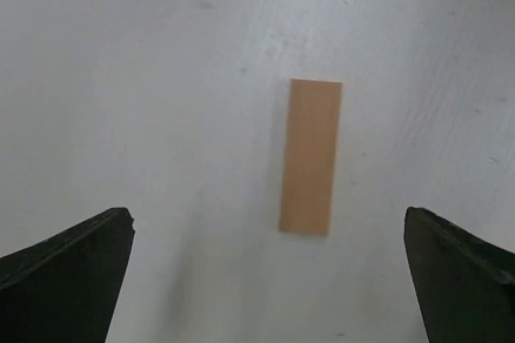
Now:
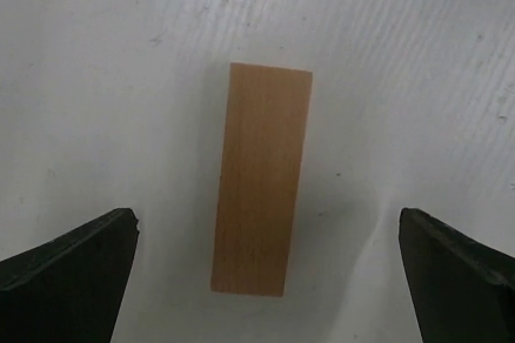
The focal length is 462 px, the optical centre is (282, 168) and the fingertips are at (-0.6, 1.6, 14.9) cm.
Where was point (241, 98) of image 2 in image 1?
[297, 100]
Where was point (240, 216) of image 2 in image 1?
[297, 179]
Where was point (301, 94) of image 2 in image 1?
[335, 96]
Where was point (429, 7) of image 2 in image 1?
[417, 41]
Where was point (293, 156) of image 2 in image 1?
[331, 138]
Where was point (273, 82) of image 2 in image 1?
[317, 89]
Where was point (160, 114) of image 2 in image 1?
[245, 116]
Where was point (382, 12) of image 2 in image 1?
[387, 45]
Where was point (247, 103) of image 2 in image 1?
[301, 104]
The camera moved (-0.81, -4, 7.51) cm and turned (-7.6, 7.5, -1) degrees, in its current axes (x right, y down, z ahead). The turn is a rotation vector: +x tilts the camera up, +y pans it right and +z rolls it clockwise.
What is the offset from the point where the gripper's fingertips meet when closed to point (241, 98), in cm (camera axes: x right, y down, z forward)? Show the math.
Match in image 1: (297, 100)
Lens distortion: small
With the camera's turn undone = (297, 100) rotated by (7.6, -7.5, 1) degrees = (238, 35)
Parallax in y = 35 − 98 = -63 px
Pixels from centre = 35 − 168 = -133 px
Depth = (focal length × move down − pixels from centre × move ahead) ÷ parallax = (462 × (-4) − (-133) × 7.51) ÷ (-63) = (-1848 − (-998.83)) ÷ (-63) = -849.17 ÷ (-63) = 13.5 cm
Right of the camera = (x − centre x) × depth ÷ focal length = (241 − 282) × 13.5 ÷ 462 = -1.2 cm
Down from the camera = (y − centre y) × depth ÷ focal length = (98 − 168) × 13.5 ÷ 462 = -2.0 cm
Offset = (right, down, depth) − fingertips = (-1.2, -2.0, 13.5) − (-0.6, 1.6, 14.9) = (-0.6, -3.6, -1.4) cm
If I closed now, would that point be between the fingertips? no
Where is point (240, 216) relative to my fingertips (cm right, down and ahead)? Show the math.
Match in image 1: (297, 179)
Lens distortion: small
With the camera's turn undone = (297, 179) rotated by (7.6, -7.5, 1) degrees = (237, 117)
Parallax in y = 117 − 216 = -99 px
Pixels from centre = 117 − 168 = -51 px
Depth = (focal length × move down − pixels from centre × move ahead) ÷ parallax = (462 × (-4) − (-51) × 7.51) ÷ (-99) = (-1848 − (-383.01)) ÷ (-99) = -1464.99 ÷ (-99) = 14.8 cm
Right of the camera = (x − centre x) × depth ÷ focal length = (240 − 282) × 14.8 ÷ 462 = -1.3 cm
Down from the camera = (y − centre y) × depth ÷ focal length = (216 − 168) × 14.8 ÷ 462 = 1.5 cm
Offset = (right, down, depth) − fingertips = (-1.3, 1.5, 14.8) − (-0.6, 1.6, 14.9) = (-0.7, -0.1, -0.1) cm
If I closed now, would that point be between the fingertips? yes
